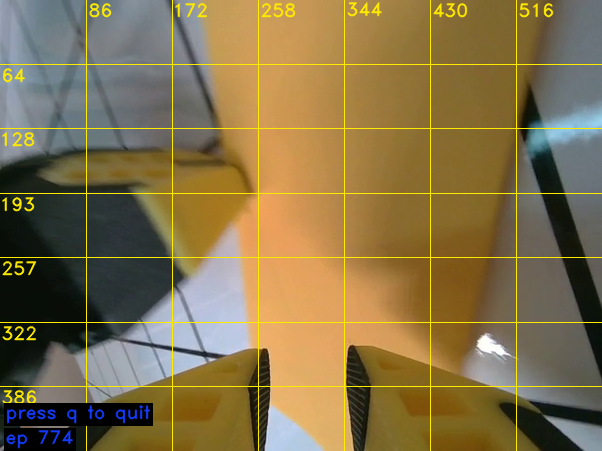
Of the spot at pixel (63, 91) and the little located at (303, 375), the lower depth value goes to the little located at (303, 375).
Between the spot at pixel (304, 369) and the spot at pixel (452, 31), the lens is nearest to the spot at pixel (452, 31).
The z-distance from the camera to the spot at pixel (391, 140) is 3.7 in.
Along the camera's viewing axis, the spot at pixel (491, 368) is 3.7 in out.
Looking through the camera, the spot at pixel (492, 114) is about 3.0 in away.
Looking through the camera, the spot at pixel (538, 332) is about 3.3 in away.
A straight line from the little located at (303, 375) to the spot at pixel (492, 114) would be 4.9 in long.
